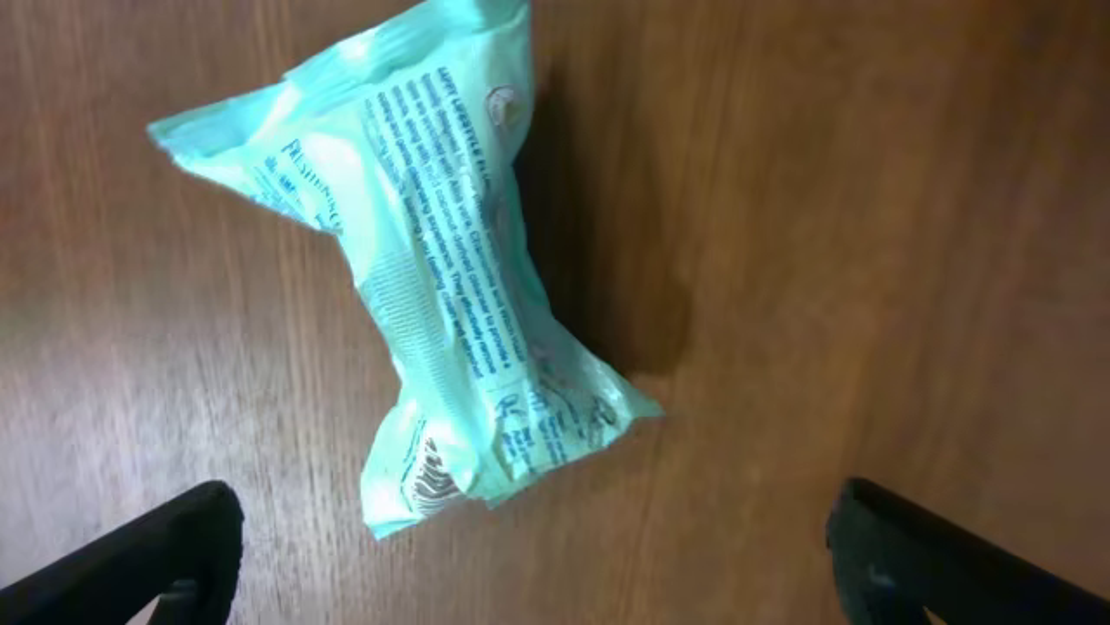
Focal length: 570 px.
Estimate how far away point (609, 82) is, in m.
0.139
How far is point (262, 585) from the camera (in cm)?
19.2
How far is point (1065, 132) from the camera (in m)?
0.142
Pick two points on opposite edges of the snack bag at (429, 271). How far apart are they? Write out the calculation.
True size ≈ 10.6 cm
Opposite edges: (330, 48), (525, 486)
Size in the image = √((525 − 330)² + (486 − 48)²) = 479 px
